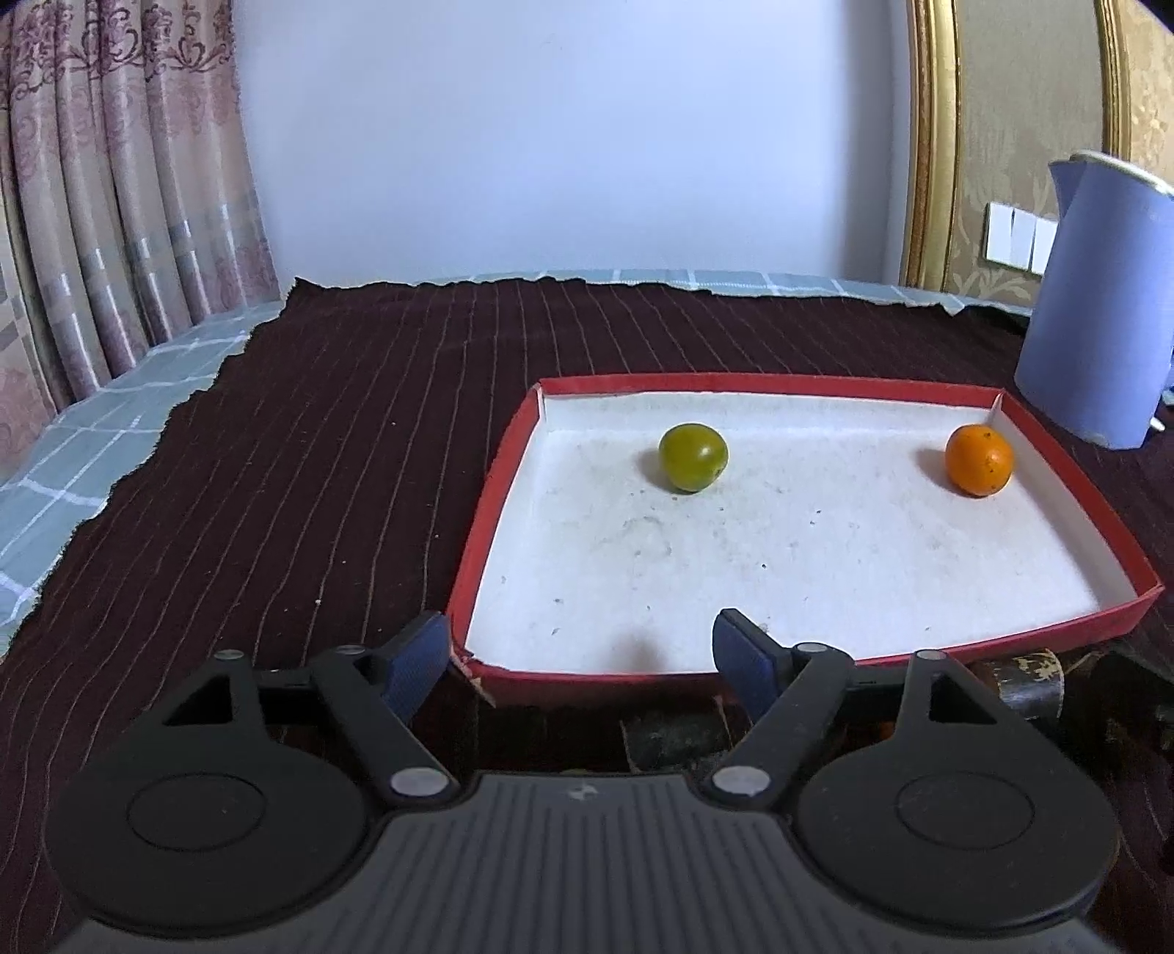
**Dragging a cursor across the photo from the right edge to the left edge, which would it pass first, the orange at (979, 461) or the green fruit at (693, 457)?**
the orange

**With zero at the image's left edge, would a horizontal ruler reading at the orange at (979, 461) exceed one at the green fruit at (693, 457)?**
yes

